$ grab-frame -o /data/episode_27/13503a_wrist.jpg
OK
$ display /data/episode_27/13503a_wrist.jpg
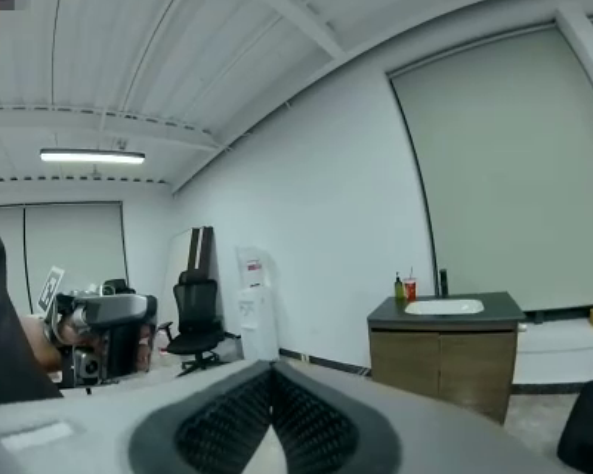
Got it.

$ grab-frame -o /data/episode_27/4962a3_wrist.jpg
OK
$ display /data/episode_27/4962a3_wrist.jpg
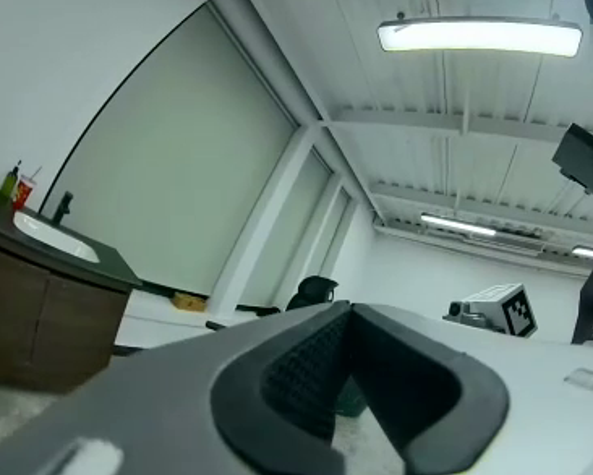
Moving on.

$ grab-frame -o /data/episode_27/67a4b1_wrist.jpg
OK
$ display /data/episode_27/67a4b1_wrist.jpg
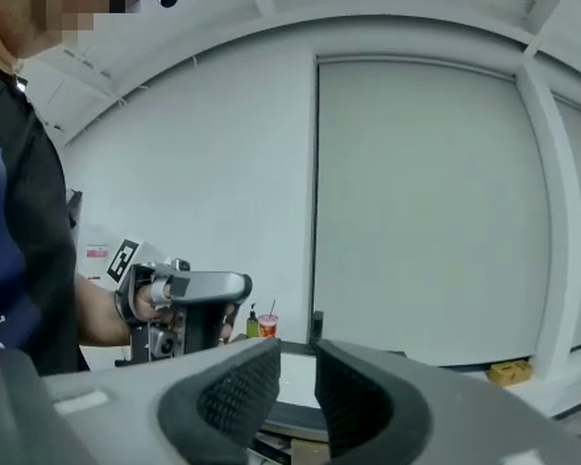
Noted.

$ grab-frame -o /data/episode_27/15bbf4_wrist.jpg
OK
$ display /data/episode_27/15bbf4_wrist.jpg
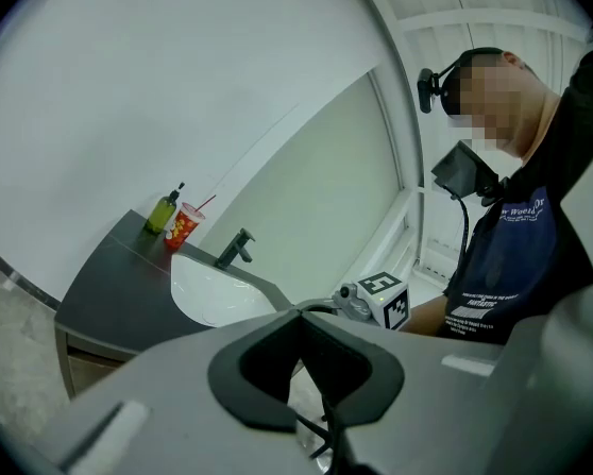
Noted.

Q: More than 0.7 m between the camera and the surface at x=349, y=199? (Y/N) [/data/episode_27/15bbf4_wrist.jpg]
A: Y
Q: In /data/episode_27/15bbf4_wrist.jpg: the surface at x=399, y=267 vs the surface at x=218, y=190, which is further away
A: surface at x=399, y=267
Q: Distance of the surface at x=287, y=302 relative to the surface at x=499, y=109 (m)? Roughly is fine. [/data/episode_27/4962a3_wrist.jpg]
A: 3.1
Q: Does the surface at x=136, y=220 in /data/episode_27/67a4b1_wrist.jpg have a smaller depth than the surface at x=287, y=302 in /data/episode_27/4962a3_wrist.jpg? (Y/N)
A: Y
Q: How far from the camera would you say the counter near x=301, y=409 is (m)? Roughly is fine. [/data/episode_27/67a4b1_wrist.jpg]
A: 0.4
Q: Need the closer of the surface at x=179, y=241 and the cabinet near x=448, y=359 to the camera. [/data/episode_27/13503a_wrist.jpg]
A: cabinet near x=448, y=359
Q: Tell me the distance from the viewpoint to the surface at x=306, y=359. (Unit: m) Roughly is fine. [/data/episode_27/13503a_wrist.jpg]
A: 2.0
